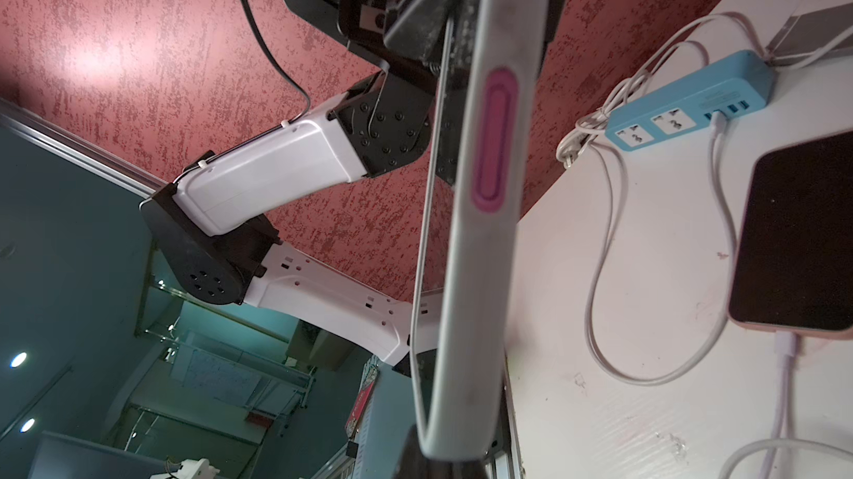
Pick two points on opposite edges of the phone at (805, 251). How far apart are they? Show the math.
True size ~ 15.1 cm
Edges: (798, 333), (816, 138)
Apparent size = sqrt((816 - 798)**2 + (333 - 138)**2) = 196 px
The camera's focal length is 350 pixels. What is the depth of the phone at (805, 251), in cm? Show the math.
Depth = focal length * true size / apparent size = 350 * 15.1 / 196 = 27.0 cm
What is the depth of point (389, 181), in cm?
69.4
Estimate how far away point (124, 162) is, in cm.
69.4
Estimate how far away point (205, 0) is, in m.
0.526
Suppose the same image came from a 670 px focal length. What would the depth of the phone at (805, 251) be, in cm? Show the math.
Depth = focal length * true size / apparent size = 670 * 15.1 / 196 = 51.6 cm
